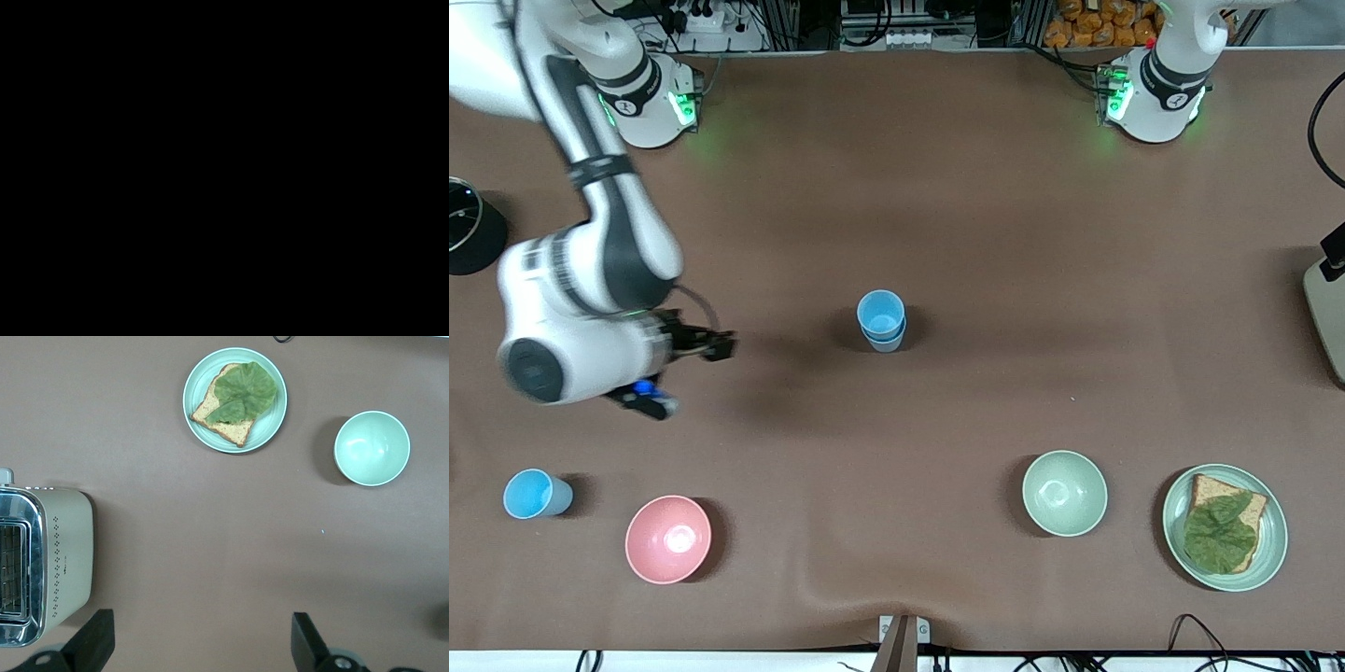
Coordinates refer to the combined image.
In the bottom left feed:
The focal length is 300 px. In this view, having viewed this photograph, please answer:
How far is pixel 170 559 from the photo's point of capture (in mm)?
619

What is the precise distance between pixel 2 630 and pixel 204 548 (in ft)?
1.18

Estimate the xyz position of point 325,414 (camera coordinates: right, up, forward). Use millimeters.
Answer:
(198, 176, 597)

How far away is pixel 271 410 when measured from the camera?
59.4 cm

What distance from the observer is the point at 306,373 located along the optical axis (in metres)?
0.60

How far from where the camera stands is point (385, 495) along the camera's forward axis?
23.51 inches

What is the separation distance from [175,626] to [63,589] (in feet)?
0.78

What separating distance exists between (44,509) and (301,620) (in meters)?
0.45

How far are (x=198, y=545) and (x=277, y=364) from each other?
39.1 cm

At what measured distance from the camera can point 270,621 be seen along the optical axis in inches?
24.22

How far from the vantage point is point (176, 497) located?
24.15 inches

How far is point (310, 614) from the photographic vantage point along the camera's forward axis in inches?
24.06

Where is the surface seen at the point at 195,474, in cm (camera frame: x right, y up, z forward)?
(-5.9, 5.8, 61.0)

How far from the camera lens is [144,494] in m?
0.62

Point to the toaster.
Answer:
(33, 566)
